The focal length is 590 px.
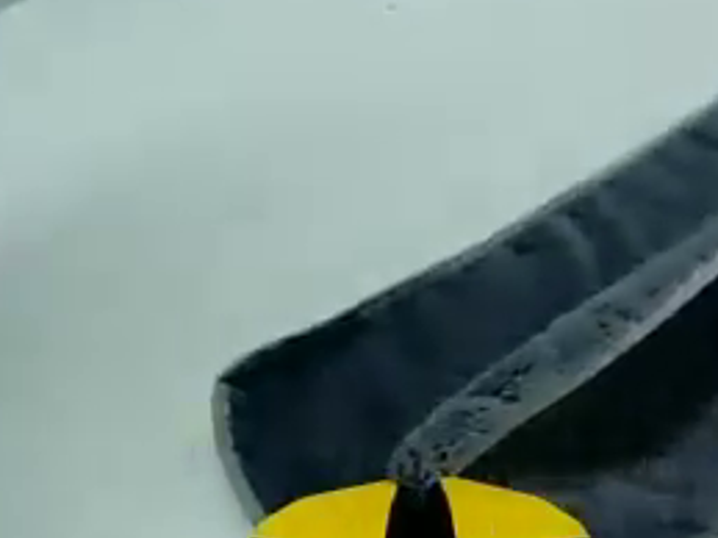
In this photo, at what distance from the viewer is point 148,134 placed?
450 millimetres

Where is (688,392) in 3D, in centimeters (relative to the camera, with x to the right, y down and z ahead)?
(15.3, 6.1, 24.1)

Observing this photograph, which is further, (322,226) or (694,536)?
(322,226)

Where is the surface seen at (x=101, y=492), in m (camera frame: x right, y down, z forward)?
(-0.124, 0.107, 0.247)

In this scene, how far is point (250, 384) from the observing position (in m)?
0.264

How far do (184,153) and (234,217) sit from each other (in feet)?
0.304

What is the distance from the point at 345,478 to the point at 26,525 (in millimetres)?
163

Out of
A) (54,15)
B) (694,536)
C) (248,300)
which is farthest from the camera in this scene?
(54,15)

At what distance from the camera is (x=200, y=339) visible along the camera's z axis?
0.997ft

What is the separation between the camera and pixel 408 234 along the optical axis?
340 mm

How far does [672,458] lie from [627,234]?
0.133 meters

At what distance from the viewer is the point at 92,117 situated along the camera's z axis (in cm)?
48.4

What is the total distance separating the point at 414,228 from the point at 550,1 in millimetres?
372

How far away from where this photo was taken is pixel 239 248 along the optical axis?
1.140ft

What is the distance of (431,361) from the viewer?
0.266 metres

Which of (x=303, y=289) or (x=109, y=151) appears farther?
(x=109, y=151)

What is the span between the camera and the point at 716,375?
0.243m

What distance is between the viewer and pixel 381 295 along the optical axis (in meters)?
0.300

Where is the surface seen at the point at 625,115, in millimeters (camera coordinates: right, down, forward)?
(199, -114, 399)

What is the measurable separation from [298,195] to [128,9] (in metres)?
0.494

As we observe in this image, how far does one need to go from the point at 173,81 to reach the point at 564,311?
16.02 inches

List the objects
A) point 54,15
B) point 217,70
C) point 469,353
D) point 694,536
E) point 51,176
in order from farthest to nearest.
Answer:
point 54,15, point 217,70, point 51,176, point 469,353, point 694,536

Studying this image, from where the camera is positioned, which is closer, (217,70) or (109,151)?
(109,151)
